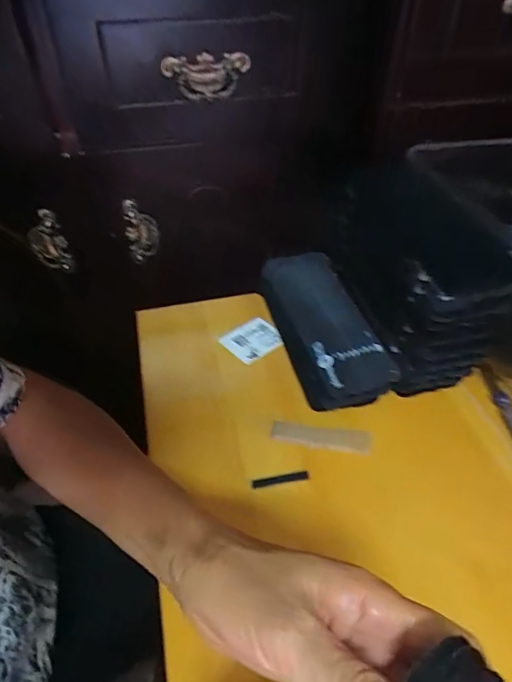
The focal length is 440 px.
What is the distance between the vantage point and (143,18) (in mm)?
421

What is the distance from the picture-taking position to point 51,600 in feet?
1.094

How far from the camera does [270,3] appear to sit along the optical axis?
14.86 inches

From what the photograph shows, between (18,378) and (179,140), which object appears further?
(179,140)

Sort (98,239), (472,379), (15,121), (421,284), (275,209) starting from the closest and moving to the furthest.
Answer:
(421,284), (472,379), (15,121), (98,239), (275,209)

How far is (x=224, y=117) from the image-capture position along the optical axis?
498mm

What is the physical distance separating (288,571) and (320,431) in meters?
0.207

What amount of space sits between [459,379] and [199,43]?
41.7 centimetres

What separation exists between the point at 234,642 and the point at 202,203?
530 mm

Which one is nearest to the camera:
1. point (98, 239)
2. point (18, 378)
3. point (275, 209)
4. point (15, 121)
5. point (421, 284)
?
point (18, 378)

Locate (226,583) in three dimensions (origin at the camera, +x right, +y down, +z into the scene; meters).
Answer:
(-0.012, 0.101, 0.185)

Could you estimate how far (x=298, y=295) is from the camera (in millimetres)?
481

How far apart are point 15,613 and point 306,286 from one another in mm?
377

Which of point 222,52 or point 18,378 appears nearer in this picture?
point 18,378

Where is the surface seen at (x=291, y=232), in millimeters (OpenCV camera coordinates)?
(58, -174, 712)

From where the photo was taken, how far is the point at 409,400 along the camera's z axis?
41.7 cm

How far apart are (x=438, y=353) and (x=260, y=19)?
0.348 m

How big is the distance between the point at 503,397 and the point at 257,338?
0.244 m

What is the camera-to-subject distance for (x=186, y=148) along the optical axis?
0.541m

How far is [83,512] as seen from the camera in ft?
0.945

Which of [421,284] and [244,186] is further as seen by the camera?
[244,186]

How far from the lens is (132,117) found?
50.0 cm

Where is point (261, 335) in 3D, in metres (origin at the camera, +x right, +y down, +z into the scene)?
(0.006, -0.006, 0.486)
